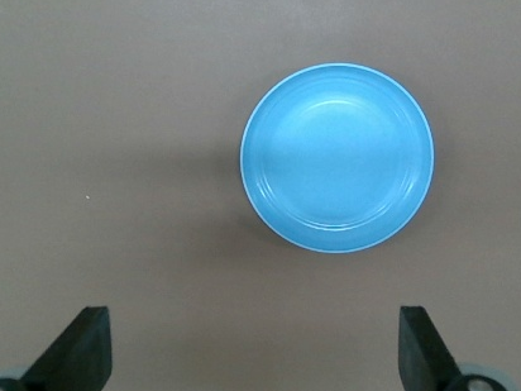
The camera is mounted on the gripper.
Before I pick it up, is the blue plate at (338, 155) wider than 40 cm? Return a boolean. false
